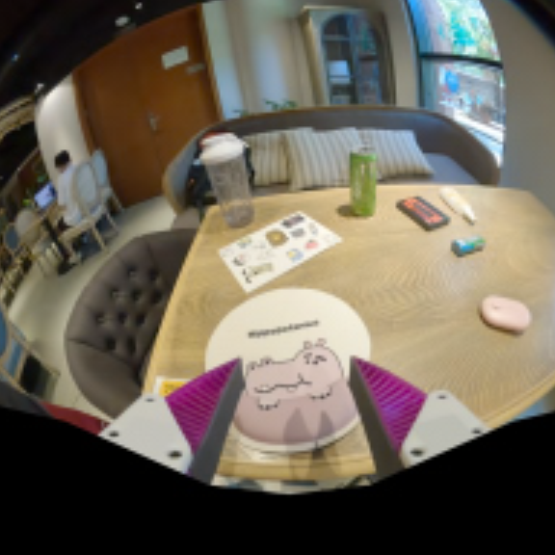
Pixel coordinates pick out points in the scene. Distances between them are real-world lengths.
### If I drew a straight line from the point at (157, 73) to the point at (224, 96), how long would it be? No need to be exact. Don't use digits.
ninety-five centimetres

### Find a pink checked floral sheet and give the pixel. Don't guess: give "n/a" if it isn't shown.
n/a

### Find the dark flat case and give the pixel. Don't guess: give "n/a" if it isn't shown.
(423, 212)

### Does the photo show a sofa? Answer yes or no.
yes

